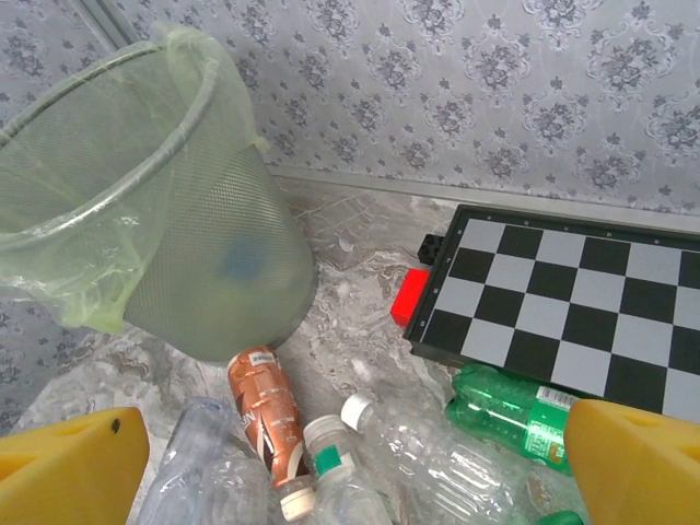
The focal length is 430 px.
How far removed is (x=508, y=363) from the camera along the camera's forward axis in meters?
0.38

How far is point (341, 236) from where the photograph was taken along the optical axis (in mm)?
590

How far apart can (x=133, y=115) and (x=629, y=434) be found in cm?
54.5

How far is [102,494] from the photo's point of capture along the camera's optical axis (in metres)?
0.08

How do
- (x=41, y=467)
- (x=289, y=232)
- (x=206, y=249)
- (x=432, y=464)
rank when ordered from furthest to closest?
(x=289, y=232)
(x=206, y=249)
(x=432, y=464)
(x=41, y=467)

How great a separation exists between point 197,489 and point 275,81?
515 millimetres

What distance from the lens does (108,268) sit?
0.32 metres

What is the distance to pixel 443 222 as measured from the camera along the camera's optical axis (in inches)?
21.58

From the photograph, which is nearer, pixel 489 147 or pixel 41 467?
pixel 41 467

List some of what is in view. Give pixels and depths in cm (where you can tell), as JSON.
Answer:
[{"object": "clear bottle", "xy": [438, 459]}, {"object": "black-and-white checkerboard", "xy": [569, 306], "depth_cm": 39.3}, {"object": "red block", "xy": [411, 295], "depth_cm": 46.4}, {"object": "orange-brown bottle", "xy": [263, 416], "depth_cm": 41.0}, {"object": "green bottle", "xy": [514, 410], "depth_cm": 34.1}]

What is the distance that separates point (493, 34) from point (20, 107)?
23.52 inches

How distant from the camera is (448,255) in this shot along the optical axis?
18.38 inches

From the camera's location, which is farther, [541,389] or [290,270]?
[290,270]

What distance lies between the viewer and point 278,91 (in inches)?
23.70

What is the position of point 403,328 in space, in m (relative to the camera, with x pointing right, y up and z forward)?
(0.058, -0.073, 0.479)

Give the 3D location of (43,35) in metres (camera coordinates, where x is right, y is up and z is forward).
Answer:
(-0.413, 0.305, 0.567)

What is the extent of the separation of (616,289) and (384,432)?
9.74 inches

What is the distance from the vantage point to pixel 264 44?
54.4 cm
